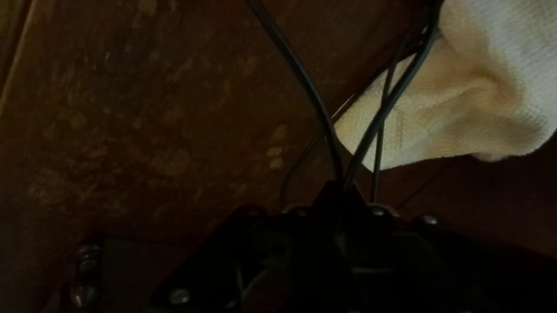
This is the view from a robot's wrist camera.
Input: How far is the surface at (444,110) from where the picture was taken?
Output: Estimated at 311mm.
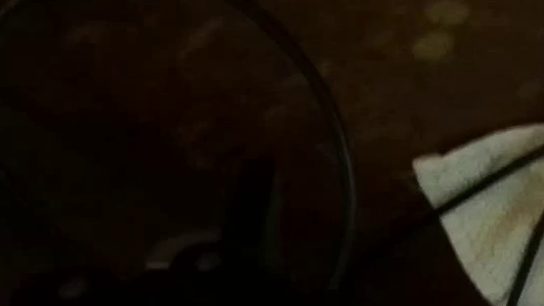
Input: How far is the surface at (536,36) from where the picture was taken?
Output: Estimated at 274mm.
